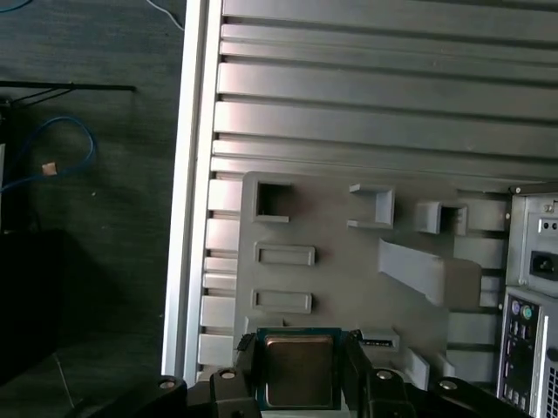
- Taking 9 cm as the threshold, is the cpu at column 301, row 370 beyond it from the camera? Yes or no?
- Yes.
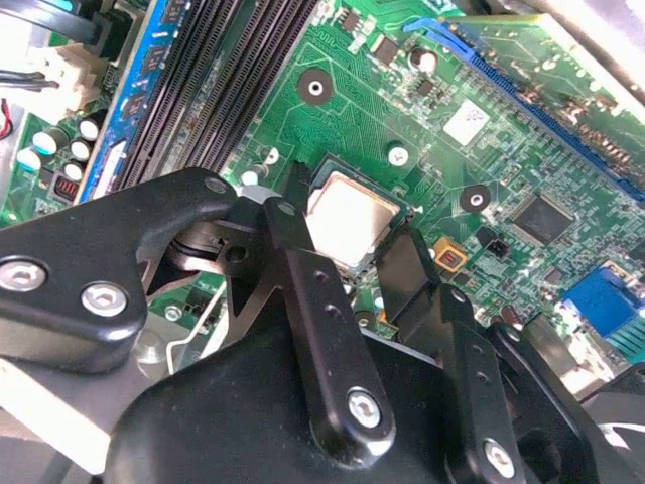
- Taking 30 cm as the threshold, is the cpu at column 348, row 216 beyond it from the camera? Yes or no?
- No.
